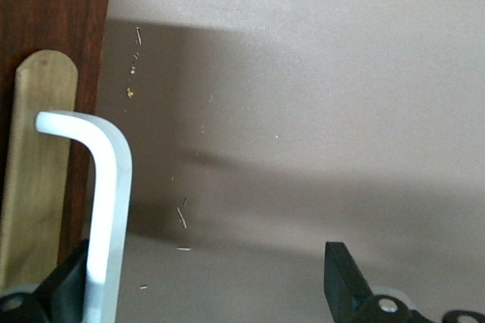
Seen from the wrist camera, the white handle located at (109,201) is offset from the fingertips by 33 mm to the left.
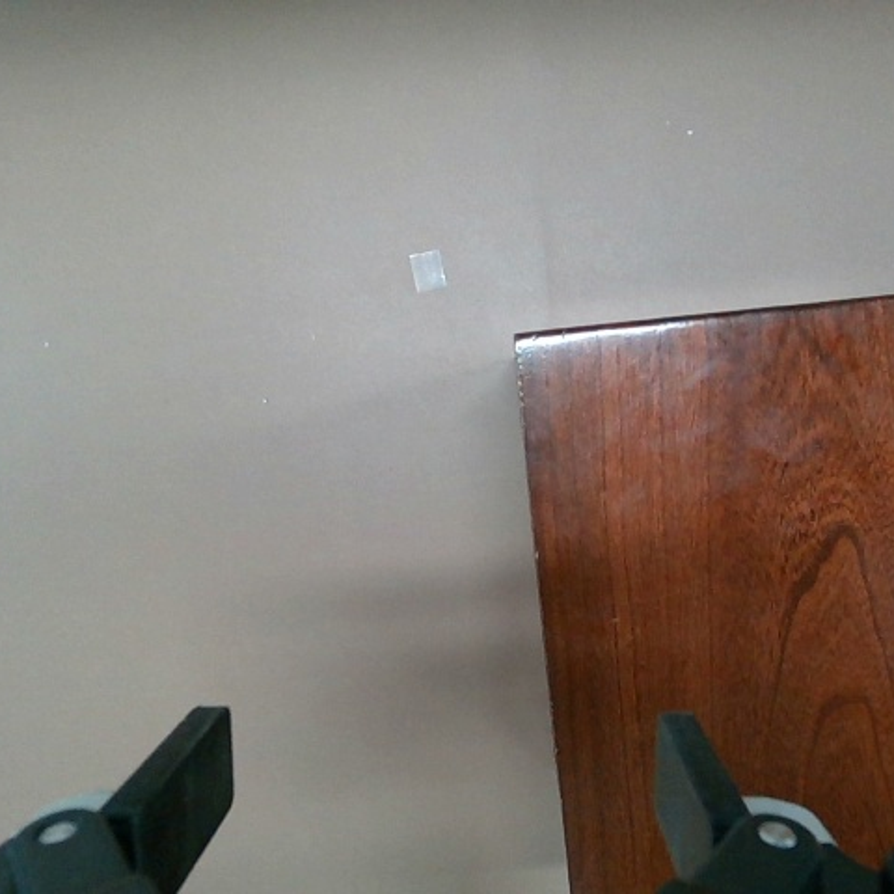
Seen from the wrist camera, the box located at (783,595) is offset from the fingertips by 160 mm to the right.
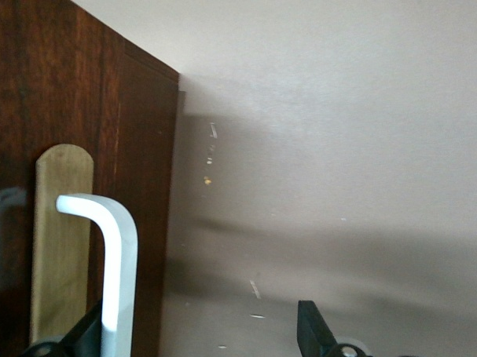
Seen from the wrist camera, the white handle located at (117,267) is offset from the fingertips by 35 mm to the left.
